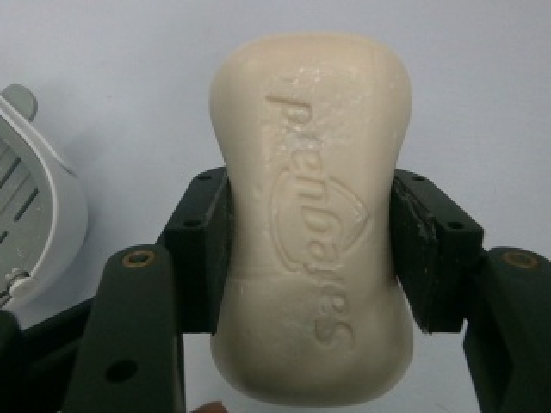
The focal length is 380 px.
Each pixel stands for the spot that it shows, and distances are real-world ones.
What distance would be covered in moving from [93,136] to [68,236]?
0.240 feet

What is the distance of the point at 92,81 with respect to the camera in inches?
8.50

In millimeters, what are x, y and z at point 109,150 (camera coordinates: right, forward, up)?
(-91, 208, 31)

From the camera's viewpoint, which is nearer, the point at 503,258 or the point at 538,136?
the point at 503,258

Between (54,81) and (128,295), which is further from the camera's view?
(54,81)

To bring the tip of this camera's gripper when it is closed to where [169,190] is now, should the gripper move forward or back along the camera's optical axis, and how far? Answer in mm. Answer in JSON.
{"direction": "forward", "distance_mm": 94}

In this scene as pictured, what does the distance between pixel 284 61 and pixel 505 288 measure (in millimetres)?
60

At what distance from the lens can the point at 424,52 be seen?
8.10 inches

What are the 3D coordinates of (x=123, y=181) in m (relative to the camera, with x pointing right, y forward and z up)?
(-0.082, 0.204, 0.013)

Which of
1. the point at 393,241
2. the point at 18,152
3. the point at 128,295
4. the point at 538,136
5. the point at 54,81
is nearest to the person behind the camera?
the point at 128,295

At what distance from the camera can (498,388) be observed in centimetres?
6.1

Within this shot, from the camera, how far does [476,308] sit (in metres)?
0.069

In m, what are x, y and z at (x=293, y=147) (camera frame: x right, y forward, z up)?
(0.004, 0.079, 0.013)

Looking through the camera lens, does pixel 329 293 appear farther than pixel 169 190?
No

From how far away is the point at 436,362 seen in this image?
0.177 metres

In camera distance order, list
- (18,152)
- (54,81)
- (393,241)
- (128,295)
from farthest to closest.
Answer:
(54,81) → (18,152) → (393,241) → (128,295)

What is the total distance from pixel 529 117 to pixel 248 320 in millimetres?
198

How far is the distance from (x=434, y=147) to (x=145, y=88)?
0.163 metres

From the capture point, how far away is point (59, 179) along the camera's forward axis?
0.499 ft

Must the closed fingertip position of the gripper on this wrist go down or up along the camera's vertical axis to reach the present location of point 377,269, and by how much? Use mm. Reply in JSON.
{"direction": "down", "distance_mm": 18}

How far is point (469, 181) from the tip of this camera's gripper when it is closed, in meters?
0.127

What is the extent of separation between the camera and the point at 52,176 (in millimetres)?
148

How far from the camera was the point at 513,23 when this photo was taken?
0.204 metres

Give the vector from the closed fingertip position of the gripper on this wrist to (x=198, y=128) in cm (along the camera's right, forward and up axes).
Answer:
(-4.9, 9.9, 3.9)

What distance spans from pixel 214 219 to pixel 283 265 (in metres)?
0.017

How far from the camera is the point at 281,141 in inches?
3.12

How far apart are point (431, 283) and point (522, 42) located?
0.199 m
